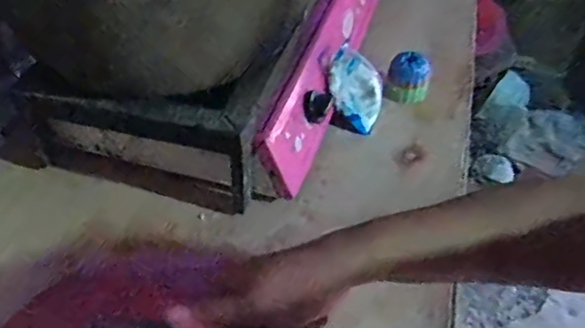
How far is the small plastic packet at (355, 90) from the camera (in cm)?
86.0
